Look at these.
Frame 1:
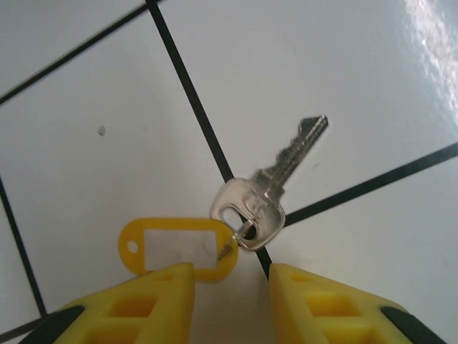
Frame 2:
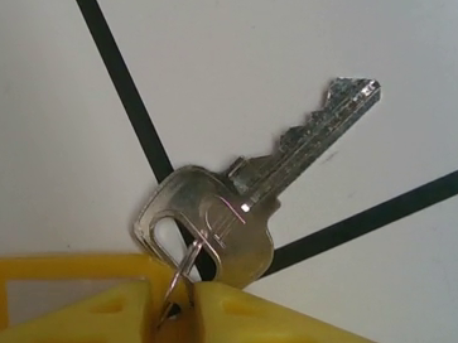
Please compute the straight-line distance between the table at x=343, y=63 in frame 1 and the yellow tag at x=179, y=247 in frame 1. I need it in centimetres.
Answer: 9 centimetres
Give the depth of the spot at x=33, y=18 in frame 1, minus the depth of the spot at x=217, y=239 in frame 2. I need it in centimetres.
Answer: 3 centimetres
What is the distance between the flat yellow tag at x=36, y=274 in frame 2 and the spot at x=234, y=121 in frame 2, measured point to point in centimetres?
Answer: 5 centimetres
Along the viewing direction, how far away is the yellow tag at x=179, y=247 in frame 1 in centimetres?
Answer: 11 centimetres
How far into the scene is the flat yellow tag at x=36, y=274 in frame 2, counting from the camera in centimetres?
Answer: 10 centimetres
